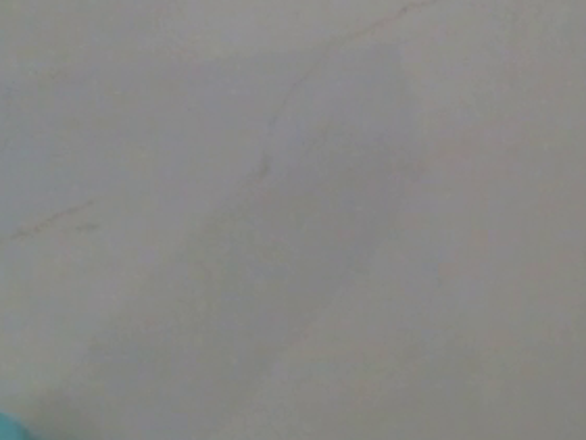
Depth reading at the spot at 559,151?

26.8 cm.

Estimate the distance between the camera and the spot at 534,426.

20.8 cm.

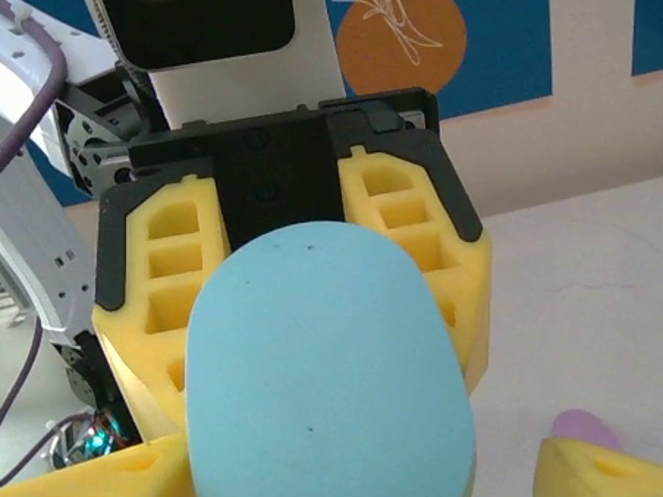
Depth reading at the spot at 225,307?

9.2 cm.

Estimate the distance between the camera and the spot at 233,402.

7.9 cm.

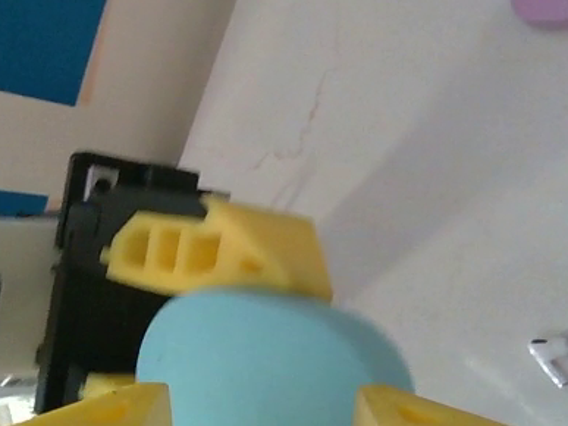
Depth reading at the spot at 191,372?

12.1 cm.

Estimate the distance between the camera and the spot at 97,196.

18.1 cm.

